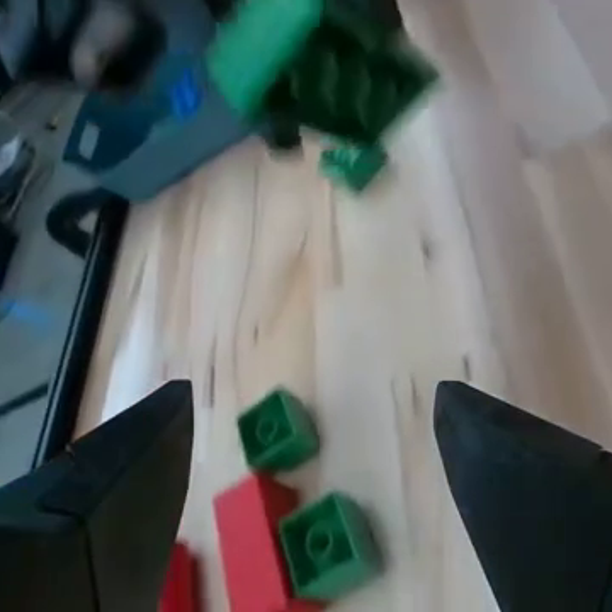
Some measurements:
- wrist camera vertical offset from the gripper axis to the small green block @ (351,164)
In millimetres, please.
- Approximately 25 millimetres up.
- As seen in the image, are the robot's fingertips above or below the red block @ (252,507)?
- In the image, the robot's fingertips are above the red block @ (252,507).
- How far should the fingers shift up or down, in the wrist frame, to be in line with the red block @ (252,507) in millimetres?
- Looks like 114 millimetres down.
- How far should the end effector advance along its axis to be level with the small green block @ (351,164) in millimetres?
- 259 millimetres in the pointing direction.
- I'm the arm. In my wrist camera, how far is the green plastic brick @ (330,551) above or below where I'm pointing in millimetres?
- A correction of 114 millimetres down.
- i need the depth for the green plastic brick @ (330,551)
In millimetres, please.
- I'd say 225 millimetres.
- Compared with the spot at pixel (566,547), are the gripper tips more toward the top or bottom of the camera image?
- The gripper tips are closer to the top edge than the spot at pixel (566,547).
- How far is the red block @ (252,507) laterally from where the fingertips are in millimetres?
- Around 18 millimetres left.
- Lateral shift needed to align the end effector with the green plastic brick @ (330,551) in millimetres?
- Roughly 15 millimetres right.
